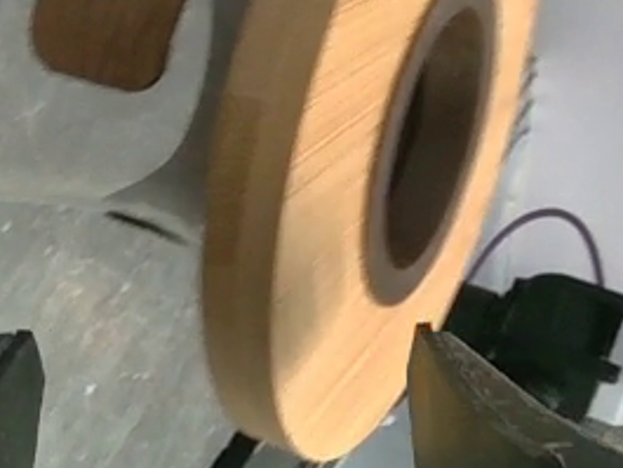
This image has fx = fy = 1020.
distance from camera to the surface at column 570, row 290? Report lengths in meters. 0.664 m.
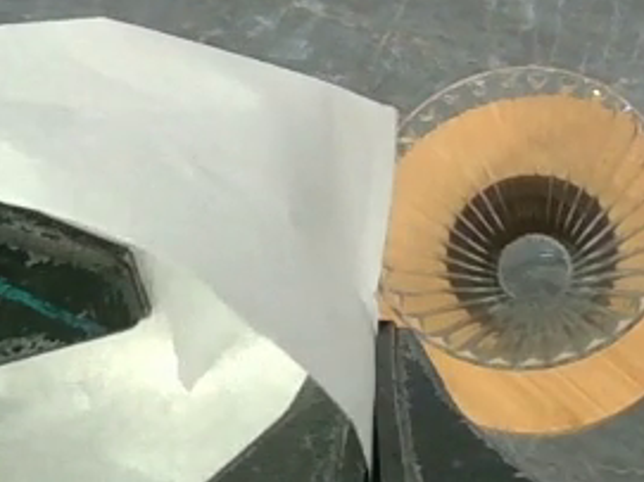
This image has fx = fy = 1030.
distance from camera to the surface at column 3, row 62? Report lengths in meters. 0.147 m.
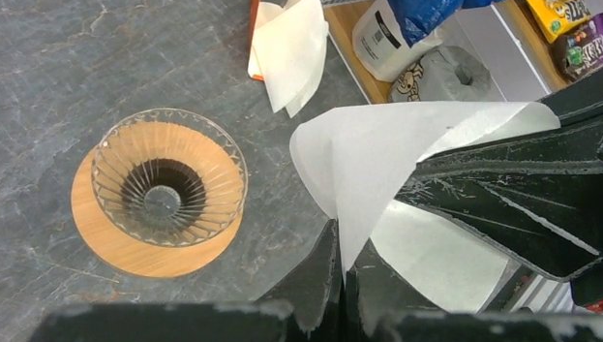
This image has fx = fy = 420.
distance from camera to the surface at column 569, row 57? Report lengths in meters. 0.418 m.
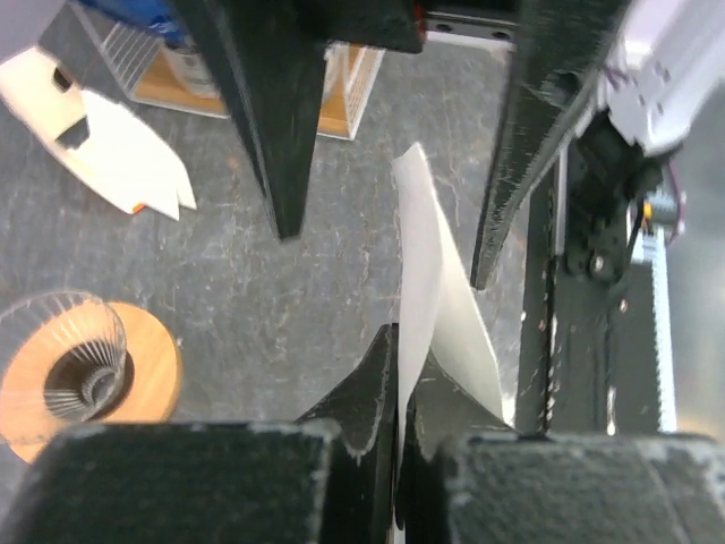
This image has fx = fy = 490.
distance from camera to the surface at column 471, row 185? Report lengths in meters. 0.596 m.
